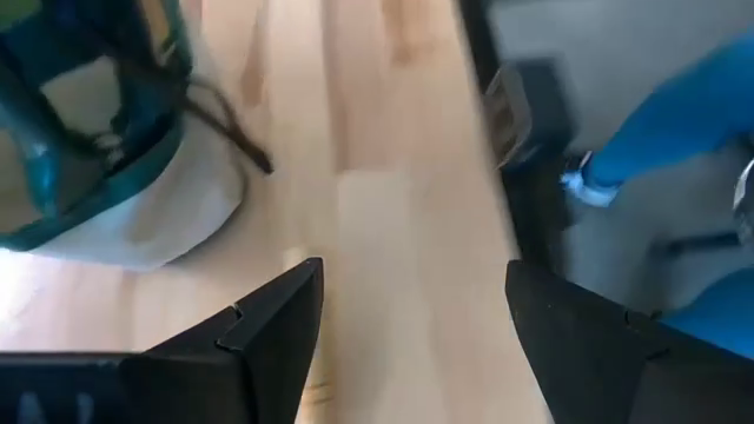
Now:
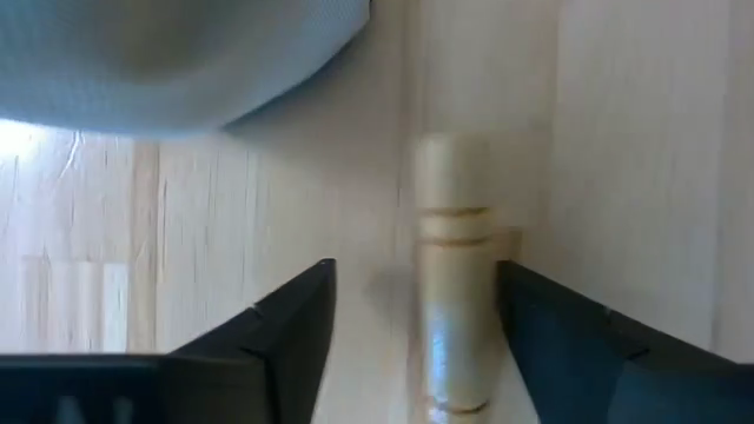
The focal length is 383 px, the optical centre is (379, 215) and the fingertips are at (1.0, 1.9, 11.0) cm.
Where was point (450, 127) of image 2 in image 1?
[297, 247]
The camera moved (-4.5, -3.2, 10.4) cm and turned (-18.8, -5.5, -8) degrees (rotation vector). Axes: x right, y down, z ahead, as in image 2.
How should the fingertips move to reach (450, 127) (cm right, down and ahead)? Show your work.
Match in image 1: (297, 247)
Lens distortion: small
Without the rotation = (297, 247) rotated by (18.8, 5.5, 8) degrees = (338, 111)
Parallax in x = 338 - 450 = -112 px
Pixels from centre = 338 - 379 = -41 px
Depth = (focal length * move right - pixels from centre * move ahead) / parallax = (383 * (-4.5) - (-41) * 10.4) / (-112) = (-1723.5 - (-426.4)) / (-112) = -1297.1 / (-112) = 11.6 cm
Right of the camera = (x - centre x) * depth / focal length = (450 - 379) * 11.6 / 383 = 2.2 cm
Down from the camera = (y - centre y) * depth / focal length = (127 - 215) * 11.6 / 383 = -2.7 cm
Offset = (right, down, depth) - fingertips = (2.2, -2.7, 11.6) - (1.0, 1.9, 11.0) = (1.2, -4.6, 0.6) cm
If I closed now, would that point be between the fingertips? no
